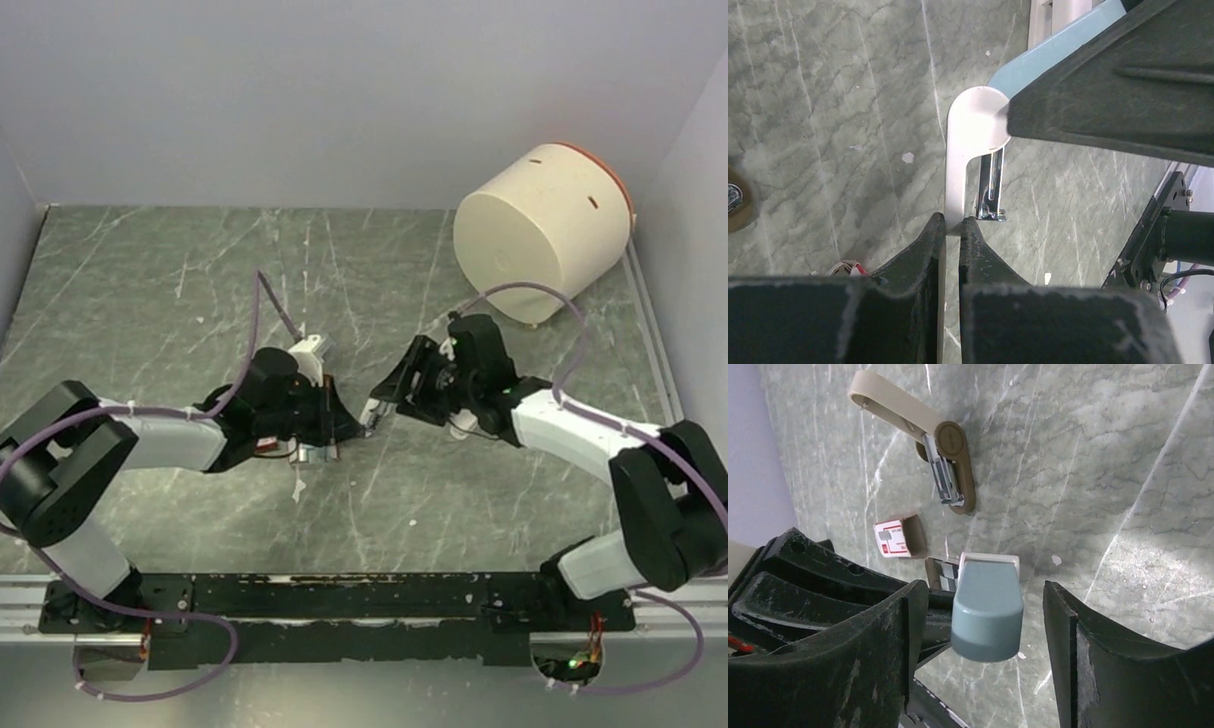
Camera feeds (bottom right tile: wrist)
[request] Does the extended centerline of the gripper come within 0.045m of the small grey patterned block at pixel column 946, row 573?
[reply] No.
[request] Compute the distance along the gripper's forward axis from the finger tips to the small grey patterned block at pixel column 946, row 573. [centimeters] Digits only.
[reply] 8.3
